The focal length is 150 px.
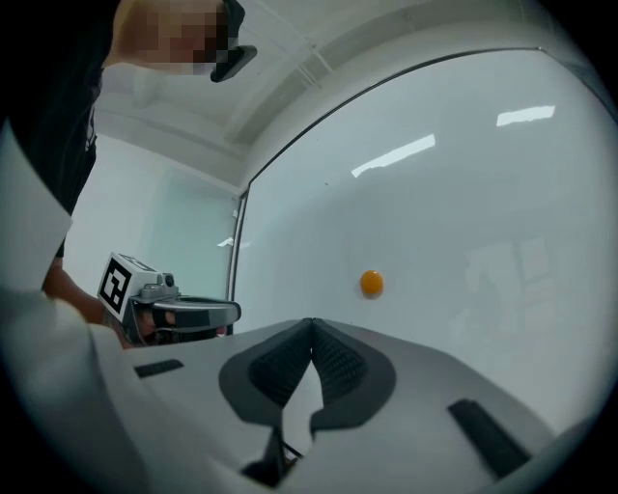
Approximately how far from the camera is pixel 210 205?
1409 mm

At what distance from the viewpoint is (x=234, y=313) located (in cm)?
16.4

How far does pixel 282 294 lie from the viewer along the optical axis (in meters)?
0.304

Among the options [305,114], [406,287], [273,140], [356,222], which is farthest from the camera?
[273,140]

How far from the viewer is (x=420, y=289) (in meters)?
0.144

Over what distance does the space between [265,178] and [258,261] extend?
319 mm

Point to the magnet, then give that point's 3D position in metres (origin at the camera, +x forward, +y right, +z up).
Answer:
(372, 283), at (0.180, 0.079, -0.049)

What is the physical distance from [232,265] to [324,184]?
158.3 cm

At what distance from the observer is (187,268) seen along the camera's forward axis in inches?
45.68

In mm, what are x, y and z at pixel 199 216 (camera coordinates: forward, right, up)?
(1307, -1192, 314)

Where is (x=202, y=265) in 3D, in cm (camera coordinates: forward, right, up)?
(127.7, -111.7, -20.1)

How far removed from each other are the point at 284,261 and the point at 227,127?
2548 millimetres

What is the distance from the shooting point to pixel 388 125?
207 millimetres

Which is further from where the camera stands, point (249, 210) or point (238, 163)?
point (238, 163)

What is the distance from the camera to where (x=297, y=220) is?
12.60 inches

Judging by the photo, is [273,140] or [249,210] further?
[273,140]

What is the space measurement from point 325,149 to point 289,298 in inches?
13.78

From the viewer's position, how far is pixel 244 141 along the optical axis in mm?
2014
